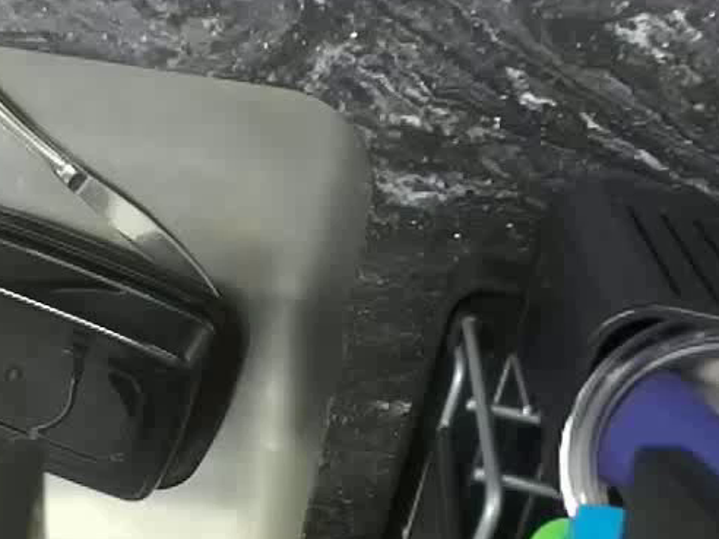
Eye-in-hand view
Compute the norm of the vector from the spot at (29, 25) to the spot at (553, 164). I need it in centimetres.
21.4
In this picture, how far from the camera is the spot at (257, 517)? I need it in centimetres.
68.4
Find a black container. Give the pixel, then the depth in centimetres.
(57, 346), 60.8 cm
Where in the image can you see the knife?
(72, 171)
